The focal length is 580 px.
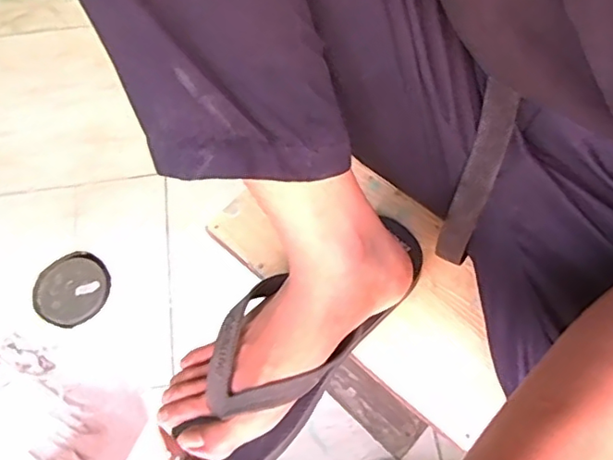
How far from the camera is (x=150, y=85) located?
1.047ft

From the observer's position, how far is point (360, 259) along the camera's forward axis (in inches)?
16.63

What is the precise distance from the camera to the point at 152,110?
0.326m

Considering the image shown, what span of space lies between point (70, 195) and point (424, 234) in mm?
798

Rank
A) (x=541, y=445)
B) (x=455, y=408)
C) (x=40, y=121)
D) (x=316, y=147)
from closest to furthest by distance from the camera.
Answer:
(x=541, y=445), (x=316, y=147), (x=455, y=408), (x=40, y=121)

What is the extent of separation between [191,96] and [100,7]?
6.0 centimetres

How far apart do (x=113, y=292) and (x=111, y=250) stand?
0.082 metres

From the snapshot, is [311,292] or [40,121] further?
[40,121]

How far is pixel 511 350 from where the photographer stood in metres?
0.416

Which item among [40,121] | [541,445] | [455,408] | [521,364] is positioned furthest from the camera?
[40,121]

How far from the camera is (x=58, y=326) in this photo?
100.3 centimetres

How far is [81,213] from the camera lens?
1.105m

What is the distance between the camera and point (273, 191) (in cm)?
38.1

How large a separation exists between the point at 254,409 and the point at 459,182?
225mm

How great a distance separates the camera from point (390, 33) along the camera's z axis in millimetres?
355

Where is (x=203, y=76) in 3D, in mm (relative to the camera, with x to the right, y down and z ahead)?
(-54, -81, 314)

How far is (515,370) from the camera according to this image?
1.356ft

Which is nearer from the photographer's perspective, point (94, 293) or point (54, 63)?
point (94, 293)

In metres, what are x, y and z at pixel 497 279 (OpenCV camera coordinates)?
(0.143, 0.037, 0.421)

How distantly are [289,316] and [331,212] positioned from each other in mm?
85

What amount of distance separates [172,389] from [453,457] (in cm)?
55.8

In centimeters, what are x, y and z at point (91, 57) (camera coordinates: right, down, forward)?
(-45.5, -36.5, 126.9)

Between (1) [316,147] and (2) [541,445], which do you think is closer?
(2) [541,445]
